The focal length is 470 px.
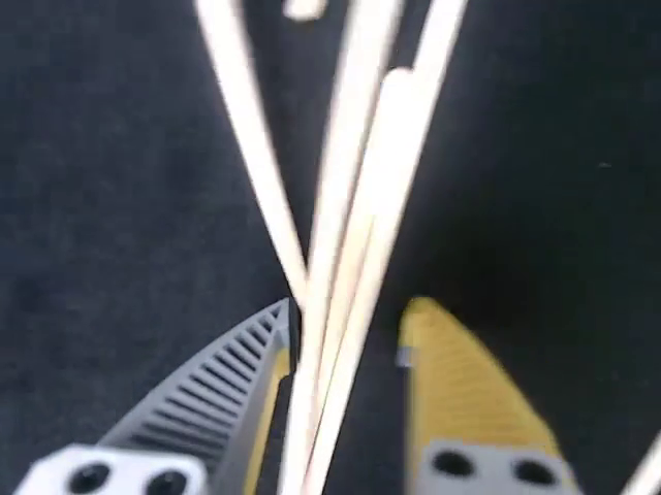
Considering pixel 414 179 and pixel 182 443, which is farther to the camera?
pixel 414 179

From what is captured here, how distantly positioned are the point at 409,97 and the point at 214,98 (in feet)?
0.146

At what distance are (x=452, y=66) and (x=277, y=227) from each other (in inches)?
2.21

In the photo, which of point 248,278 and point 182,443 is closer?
point 182,443

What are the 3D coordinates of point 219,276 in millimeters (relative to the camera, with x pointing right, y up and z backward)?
(-27, -10, -128)

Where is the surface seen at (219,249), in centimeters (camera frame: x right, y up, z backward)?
(-2.6, -0.2, -12.4)

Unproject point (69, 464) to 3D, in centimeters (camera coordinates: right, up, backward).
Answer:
(-3.8, -3.4, -7.2)

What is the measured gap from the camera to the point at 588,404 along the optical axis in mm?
145

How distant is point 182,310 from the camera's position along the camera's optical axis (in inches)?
5.21

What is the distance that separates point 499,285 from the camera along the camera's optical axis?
0.127 m

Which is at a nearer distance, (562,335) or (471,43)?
(471,43)

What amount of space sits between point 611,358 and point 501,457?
82 mm

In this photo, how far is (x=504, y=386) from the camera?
0.313ft

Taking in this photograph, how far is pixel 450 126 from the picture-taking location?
0.108 metres

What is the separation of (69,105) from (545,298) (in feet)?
0.423

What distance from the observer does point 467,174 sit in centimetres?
11.3

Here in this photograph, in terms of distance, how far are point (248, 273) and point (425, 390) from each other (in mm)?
56

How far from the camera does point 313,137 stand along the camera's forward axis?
0.113 m

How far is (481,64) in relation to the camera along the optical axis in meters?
0.102

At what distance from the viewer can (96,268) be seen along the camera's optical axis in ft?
0.414

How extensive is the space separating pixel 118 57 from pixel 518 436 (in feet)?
0.363
